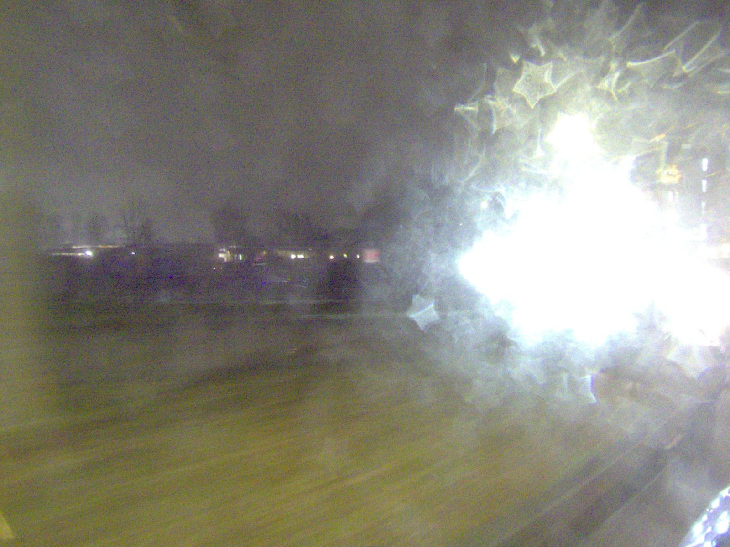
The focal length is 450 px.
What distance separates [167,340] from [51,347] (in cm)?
164

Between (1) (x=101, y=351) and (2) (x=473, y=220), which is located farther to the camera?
(2) (x=473, y=220)

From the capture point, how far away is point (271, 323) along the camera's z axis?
32.1ft

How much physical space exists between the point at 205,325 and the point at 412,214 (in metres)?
17.2

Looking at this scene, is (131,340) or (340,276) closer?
(131,340)

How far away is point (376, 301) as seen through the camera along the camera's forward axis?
16.4 meters

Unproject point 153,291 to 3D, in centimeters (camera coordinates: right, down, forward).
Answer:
(-725, 59, 1566)

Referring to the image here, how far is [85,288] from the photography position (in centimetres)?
1623

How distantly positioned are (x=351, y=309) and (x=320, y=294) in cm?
365

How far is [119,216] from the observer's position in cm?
6964

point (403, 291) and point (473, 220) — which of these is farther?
point (473, 220)

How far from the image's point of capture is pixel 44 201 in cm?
326

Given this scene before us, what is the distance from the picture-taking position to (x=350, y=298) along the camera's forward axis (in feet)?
53.4

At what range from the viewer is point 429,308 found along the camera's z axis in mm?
13396

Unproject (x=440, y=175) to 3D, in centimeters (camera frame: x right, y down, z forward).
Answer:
(412, -513, 2460)

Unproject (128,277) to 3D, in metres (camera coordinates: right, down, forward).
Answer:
(-8.17, 0.13, 15.80)

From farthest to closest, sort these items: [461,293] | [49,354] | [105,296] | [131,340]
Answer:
[461,293], [105,296], [131,340], [49,354]

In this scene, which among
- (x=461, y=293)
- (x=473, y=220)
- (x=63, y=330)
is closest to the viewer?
(x=63, y=330)

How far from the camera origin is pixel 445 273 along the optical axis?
896 inches

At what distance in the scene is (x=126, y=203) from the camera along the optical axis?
6830 cm

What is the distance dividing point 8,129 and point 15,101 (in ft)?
0.69

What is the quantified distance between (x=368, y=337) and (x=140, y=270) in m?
10.3

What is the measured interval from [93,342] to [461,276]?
19205 mm
